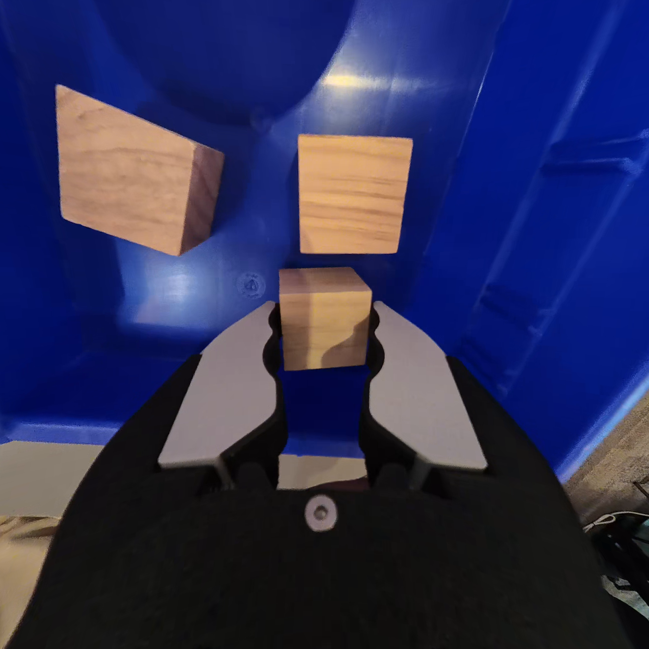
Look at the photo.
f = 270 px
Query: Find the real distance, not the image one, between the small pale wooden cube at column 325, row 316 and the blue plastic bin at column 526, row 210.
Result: 3.2 inches
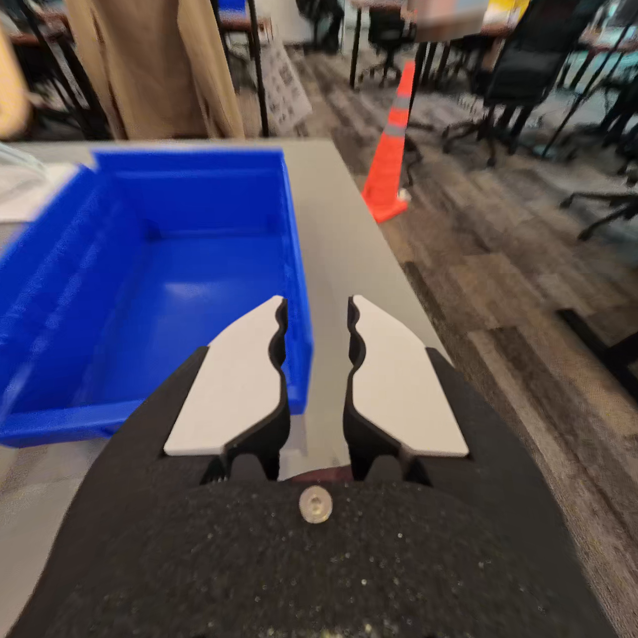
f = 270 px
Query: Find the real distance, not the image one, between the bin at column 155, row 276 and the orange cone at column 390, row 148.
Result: 63.0 inches
